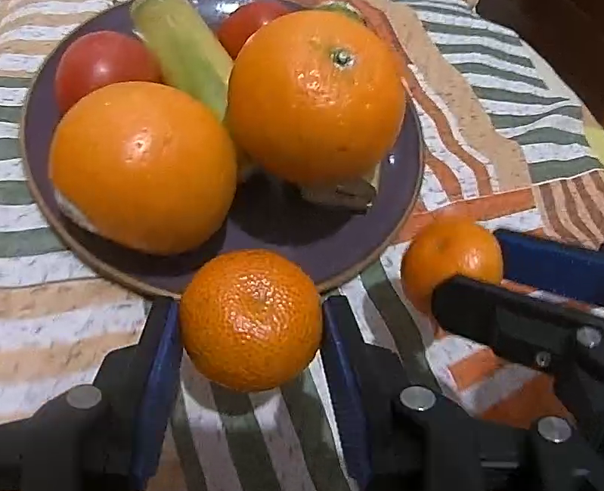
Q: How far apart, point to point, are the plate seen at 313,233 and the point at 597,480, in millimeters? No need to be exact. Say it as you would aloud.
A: One hundred fifty-five millimetres
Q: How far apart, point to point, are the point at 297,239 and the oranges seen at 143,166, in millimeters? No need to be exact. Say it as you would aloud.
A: Eighty-one millimetres
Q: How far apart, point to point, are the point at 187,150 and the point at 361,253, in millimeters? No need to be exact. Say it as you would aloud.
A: Eighty-seven millimetres
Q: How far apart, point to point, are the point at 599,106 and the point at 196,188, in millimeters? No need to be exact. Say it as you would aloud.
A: Two thousand one hundred five millimetres
